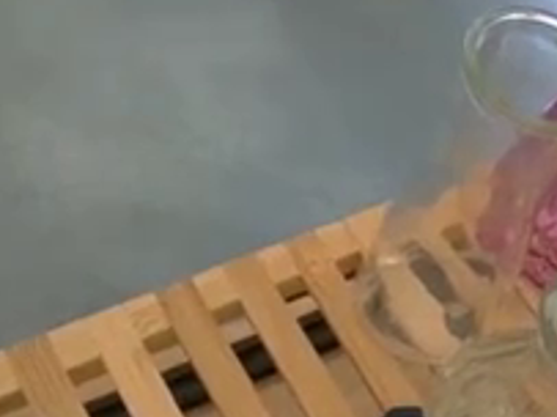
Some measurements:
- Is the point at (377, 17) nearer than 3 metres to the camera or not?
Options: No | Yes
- Yes
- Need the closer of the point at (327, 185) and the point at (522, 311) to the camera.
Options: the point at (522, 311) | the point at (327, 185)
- the point at (522, 311)
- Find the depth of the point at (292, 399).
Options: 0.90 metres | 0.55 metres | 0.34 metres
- 0.34 metres
